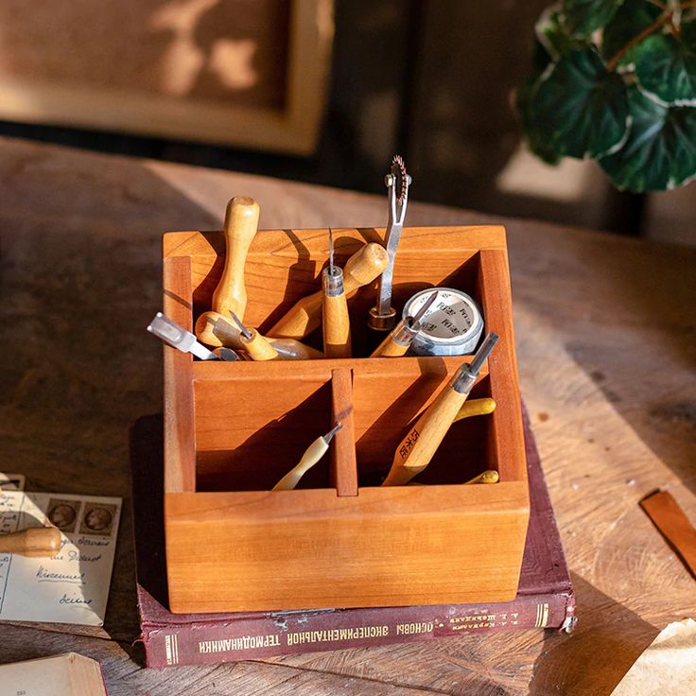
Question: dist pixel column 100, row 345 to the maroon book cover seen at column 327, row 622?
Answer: ~25.1 centimeters

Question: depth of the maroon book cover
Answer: ~80.2 centimeters

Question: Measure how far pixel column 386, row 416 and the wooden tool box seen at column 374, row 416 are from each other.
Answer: ~0.6 centimeters

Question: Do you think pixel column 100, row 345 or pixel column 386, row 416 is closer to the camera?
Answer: Pixel column 386, row 416

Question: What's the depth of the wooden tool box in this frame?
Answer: ~80.1 centimeters

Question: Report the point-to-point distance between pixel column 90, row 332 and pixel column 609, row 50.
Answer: ~36.8 centimeters

